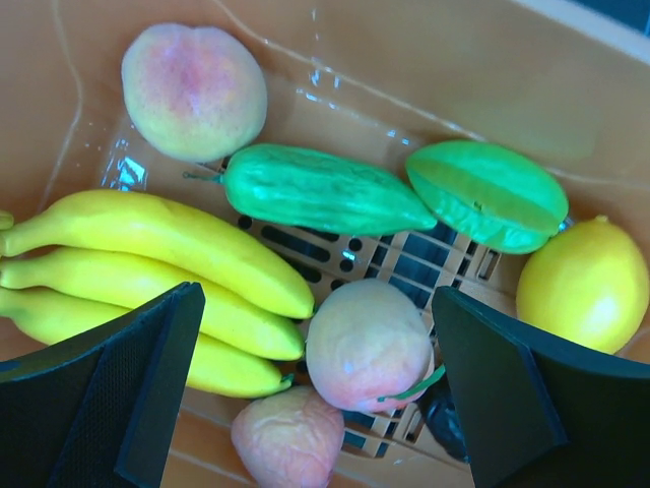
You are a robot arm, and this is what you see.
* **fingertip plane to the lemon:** 4 cm
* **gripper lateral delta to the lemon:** 15 cm right
